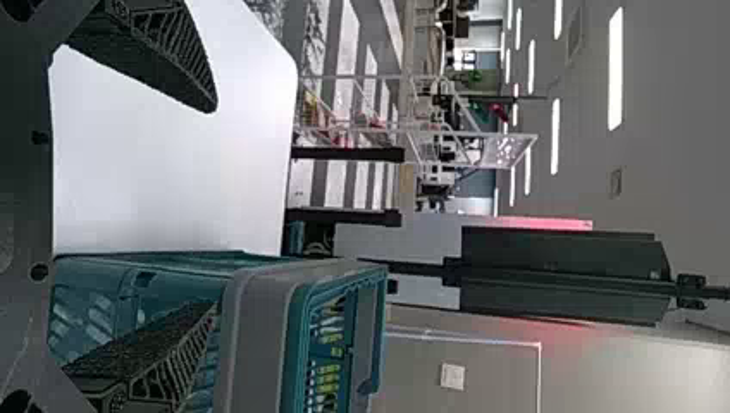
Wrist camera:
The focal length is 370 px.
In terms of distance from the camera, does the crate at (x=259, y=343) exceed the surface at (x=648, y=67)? no
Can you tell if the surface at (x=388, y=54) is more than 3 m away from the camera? yes
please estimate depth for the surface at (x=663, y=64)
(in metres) 3.15
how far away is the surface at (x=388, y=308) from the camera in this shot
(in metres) 2.24
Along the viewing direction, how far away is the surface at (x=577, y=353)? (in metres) 1.95
